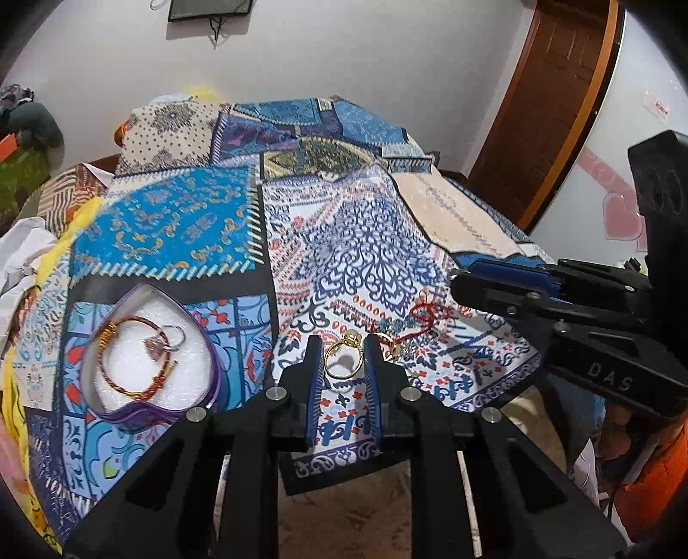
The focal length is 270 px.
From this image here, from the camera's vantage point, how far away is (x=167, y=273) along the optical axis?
0.198 metres

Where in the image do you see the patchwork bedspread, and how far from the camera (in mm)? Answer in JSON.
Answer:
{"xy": [366, 267], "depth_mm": 190}

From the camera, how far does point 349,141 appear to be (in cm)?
60.0

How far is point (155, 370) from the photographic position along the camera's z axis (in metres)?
0.124

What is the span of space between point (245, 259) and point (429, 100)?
1.845 meters

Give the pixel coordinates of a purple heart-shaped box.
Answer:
[122, 411]

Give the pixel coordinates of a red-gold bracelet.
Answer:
(128,389)

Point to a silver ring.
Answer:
[165,339]

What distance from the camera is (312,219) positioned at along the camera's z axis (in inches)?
10.43

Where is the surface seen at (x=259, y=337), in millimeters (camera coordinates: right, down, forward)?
(-61, 43, 179)

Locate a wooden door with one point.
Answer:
(554, 99)

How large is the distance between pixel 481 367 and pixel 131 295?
0.240 meters

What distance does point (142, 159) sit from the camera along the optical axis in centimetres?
38.0

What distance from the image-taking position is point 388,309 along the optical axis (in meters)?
0.174

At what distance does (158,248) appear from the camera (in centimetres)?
21.1

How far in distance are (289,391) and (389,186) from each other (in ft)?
0.882

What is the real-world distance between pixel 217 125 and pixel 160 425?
0.593 m

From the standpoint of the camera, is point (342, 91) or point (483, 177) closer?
point (342, 91)

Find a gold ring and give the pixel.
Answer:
[342,361]

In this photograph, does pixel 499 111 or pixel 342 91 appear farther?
pixel 499 111

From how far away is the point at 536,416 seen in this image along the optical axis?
0.350 ft

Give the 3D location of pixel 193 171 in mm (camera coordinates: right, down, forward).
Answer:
(-232, -162, 334)
